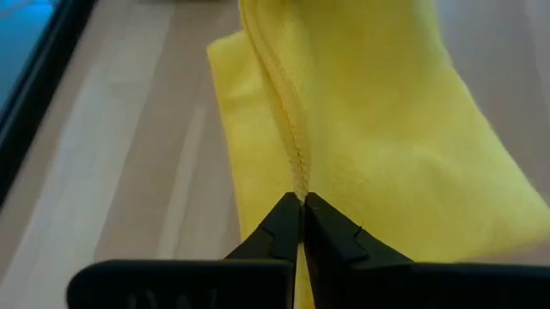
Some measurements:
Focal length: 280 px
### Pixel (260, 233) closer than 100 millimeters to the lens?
yes

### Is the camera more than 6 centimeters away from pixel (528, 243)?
yes

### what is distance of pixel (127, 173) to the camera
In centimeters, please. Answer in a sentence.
Seen from the camera, pixel (127, 173) lies at a depth of 20.6 centimeters.

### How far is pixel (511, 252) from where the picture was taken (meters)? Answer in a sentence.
In this image, the depth of pixel (511, 252) is roughly 0.138 meters.

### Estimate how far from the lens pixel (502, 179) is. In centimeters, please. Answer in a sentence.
Looking through the camera, pixel (502, 179) is about 14.4 centimeters away.

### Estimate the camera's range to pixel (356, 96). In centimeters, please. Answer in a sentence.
Pixel (356, 96) sits 16.4 centimeters from the camera.

